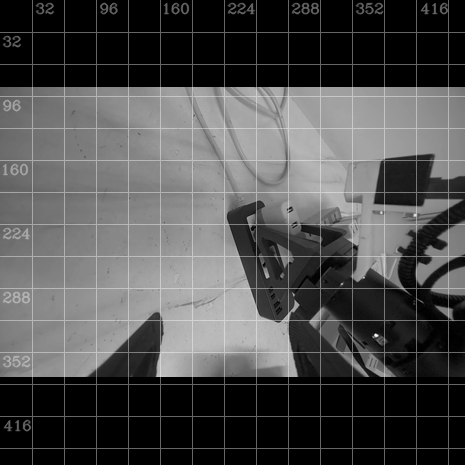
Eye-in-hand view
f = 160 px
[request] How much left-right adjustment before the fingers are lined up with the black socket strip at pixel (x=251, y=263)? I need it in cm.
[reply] 3.3 cm to the right.
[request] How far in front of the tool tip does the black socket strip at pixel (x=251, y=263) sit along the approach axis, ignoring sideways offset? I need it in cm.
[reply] 11.8 cm.
